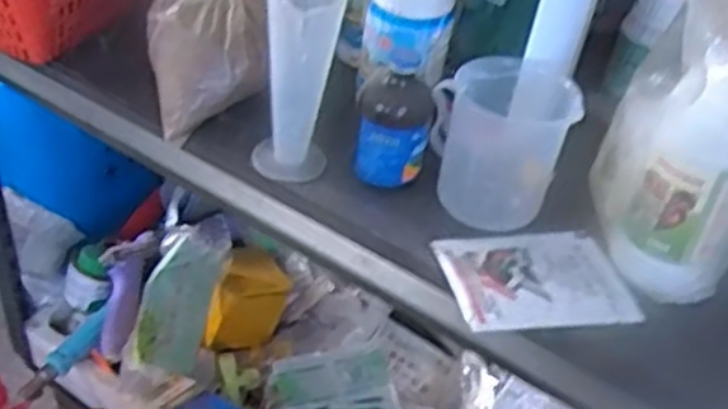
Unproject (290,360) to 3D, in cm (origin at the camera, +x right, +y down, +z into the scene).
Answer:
(-8.5, 17.5, 100.6)

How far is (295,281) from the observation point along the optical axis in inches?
41.08

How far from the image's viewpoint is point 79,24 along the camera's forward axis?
682 millimetres

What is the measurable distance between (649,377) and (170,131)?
1.138 ft

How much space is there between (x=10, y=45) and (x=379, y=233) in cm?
34.3

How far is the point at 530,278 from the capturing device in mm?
570

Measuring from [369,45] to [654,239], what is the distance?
22.5 cm

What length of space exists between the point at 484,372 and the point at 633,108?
534 millimetres

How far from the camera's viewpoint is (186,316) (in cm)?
94.5

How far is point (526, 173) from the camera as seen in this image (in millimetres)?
620

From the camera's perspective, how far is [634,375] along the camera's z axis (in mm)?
538

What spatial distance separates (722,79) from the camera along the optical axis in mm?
483

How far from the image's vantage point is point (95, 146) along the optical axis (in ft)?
3.591

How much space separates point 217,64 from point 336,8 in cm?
12.4

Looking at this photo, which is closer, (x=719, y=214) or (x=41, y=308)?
(x=719, y=214)

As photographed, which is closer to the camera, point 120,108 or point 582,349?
point 582,349

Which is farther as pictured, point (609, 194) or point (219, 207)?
point (219, 207)

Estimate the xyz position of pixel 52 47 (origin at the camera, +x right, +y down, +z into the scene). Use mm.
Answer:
(-250, -126, 674)

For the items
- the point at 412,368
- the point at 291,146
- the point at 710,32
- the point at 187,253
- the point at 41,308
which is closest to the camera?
the point at 710,32

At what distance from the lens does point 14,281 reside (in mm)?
999

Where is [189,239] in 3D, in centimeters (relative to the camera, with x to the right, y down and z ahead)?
(-18.8, 3.8, 93.5)

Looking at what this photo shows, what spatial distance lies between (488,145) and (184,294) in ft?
1.472

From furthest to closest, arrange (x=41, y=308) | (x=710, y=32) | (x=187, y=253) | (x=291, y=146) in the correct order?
(x=41, y=308) > (x=187, y=253) > (x=291, y=146) > (x=710, y=32)
